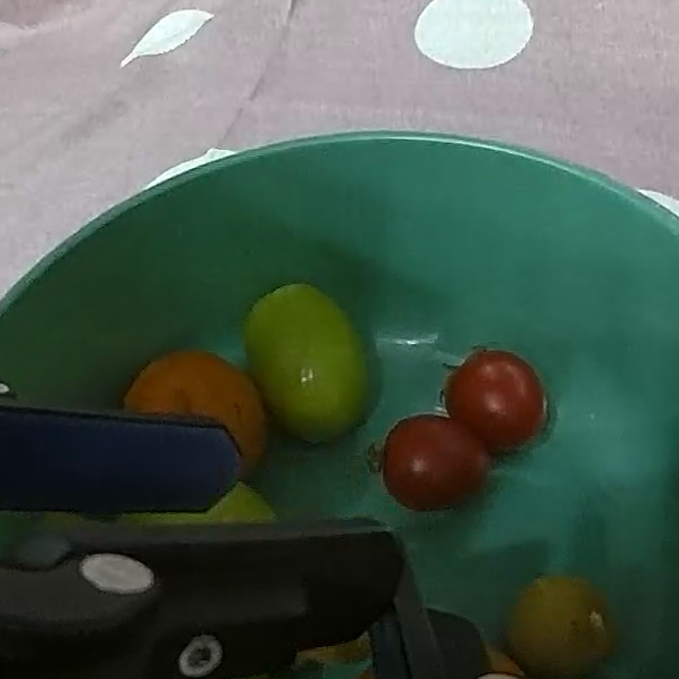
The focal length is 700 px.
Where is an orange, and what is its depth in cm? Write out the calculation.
Pixel: (187, 382)
Opposite edges: (145, 367), (266, 435)
Span in the image = √((266 - 145)² + (435 - 367)²) = 139 px
Physical span ≈ 4.1 cm
Depth = focal length · physical span / span in the image = 700 · 4.1 / 139 = 20.6 cm
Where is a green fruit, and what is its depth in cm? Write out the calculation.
Pixel: (308, 361)
Opposite edges: (272, 292), (345, 433)
Span in the image = √((345 - 272)² + (433 - 292)²) = 159 px
Physical span ≈ 4.9 cm
Depth = focal length · physical span / span in the image = 700 · 4.9 / 159 = 21.6 cm
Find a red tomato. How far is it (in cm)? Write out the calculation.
Pixel: (497, 396)
Opposite edges: (462, 363), (535, 436)
Span in the image = √((535 - 462)² + (436 - 363)²) = 103 px
Physical span ≈ 3.1 cm
Depth = focal length · physical span / span in the image = 700 · 3.1 / 103 = 21.1 cm
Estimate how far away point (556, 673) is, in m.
0.152
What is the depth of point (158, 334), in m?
0.212
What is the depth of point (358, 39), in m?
0.368
